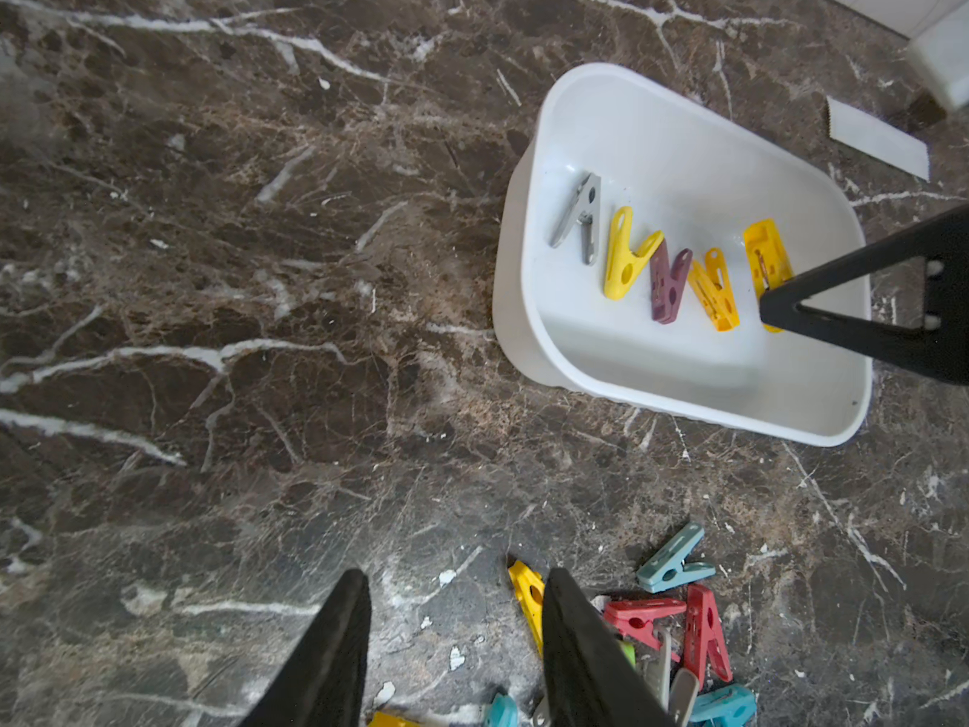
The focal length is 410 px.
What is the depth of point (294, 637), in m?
0.192
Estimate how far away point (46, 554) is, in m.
0.167
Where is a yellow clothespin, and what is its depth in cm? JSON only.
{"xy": [768, 255], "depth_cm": 21.7}
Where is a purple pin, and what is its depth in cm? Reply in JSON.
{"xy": [667, 278], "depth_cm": 27.2}
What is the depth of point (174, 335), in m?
0.191
